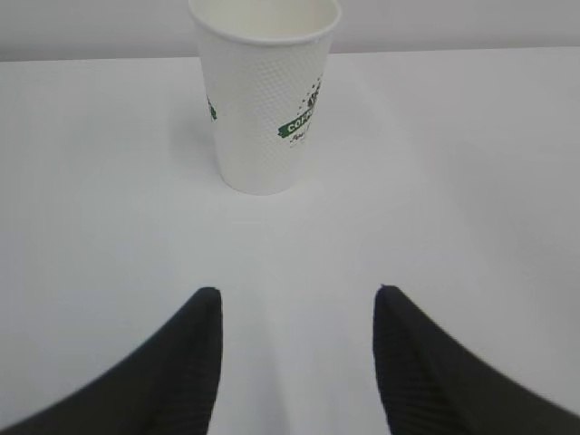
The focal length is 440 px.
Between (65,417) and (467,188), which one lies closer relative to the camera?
(65,417)

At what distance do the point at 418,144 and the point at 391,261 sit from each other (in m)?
0.133

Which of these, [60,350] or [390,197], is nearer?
[60,350]

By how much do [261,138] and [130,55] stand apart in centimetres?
25.9

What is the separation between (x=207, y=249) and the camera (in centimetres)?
27.1

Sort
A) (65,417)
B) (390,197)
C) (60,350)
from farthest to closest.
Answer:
1. (390,197)
2. (60,350)
3. (65,417)

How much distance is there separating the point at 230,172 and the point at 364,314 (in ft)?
0.418

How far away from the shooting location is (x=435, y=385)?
77 mm

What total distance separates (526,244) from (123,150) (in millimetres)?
288

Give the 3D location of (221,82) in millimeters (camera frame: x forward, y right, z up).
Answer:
(243, -37, 66)

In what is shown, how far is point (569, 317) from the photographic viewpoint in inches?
10.12

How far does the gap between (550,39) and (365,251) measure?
1.519 feet

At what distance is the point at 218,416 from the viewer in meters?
0.202

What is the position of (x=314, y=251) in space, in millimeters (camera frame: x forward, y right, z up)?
(277, 15, -30)

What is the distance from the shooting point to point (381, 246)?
0.284 metres

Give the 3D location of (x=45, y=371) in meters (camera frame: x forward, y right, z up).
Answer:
(0.209, -0.113, -0.078)

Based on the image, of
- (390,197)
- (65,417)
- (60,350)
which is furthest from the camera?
(390,197)

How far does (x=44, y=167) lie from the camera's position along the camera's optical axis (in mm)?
309

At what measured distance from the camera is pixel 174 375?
0.258ft

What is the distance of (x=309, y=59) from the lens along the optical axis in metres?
0.234

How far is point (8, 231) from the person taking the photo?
0.873 feet

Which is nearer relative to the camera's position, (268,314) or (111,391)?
(111,391)

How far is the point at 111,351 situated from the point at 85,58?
33.2 cm
